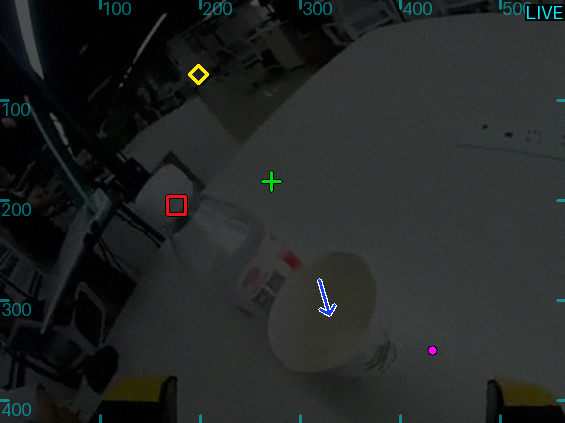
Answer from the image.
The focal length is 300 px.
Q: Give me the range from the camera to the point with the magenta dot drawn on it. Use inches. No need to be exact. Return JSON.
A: {"value_in": 7}
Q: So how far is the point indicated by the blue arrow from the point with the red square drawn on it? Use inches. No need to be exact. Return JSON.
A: {"value_in": 4}
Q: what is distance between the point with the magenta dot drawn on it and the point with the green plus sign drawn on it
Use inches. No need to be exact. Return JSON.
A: {"value_in": 14}
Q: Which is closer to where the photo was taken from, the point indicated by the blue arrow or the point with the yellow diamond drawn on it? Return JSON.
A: {"value": "point indicated by the blue arrow"}
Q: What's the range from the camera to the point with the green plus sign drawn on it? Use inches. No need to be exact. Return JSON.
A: {"value_in": 18}
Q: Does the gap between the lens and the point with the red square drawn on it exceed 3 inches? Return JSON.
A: {"value": true}
